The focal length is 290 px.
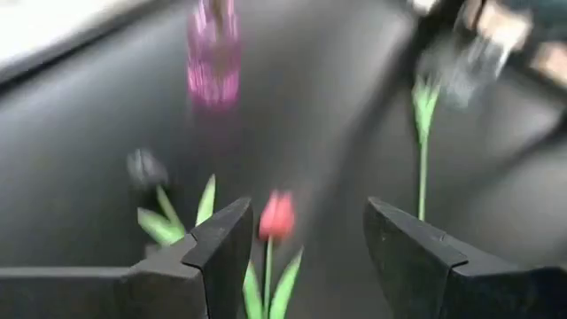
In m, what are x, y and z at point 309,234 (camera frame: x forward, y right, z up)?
(0.325, 0.028, -0.082)

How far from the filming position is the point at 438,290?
2.47 inches

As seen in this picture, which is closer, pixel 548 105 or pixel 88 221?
pixel 88 221

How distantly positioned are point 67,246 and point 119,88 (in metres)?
0.190

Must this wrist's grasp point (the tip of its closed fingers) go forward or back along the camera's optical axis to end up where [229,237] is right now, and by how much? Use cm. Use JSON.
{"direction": "back", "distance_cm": 3.6}

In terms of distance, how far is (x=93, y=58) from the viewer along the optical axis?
1.177 ft

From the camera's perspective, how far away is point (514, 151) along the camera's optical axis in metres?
0.471

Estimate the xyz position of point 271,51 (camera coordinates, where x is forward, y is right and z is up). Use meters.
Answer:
(0.438, -0.021, 0.168)

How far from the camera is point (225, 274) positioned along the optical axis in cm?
7.0

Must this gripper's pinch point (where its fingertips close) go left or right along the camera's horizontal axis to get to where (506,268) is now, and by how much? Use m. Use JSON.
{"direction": "right", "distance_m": 0.036}

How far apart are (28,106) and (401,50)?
554 mm

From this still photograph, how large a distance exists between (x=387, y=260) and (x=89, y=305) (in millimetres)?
75

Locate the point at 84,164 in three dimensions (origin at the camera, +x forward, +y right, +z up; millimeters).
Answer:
(300, -212, -3)

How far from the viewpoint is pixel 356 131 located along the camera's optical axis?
40.8cm

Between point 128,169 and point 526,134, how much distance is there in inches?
24.68

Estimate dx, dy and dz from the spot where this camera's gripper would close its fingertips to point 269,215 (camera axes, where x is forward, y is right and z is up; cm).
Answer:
(19.2, -2.6, -3.8)

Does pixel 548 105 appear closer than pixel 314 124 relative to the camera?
No

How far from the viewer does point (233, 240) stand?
7.6 centimetres

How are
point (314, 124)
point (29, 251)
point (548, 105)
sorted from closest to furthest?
point (29, 251)
point (314, 124)
point (548, 105)

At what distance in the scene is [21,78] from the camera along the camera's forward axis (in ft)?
1.065

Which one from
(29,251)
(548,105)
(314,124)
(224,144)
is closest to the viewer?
(29,251)

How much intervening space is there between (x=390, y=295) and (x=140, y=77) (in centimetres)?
38.2

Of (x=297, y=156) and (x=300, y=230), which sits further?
(x=297, y=156)

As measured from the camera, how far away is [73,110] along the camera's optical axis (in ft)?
1.059

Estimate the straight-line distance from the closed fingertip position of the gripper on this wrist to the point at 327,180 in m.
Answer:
0.256

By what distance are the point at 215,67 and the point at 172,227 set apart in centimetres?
17.8

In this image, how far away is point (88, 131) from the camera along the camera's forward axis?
0.316 m
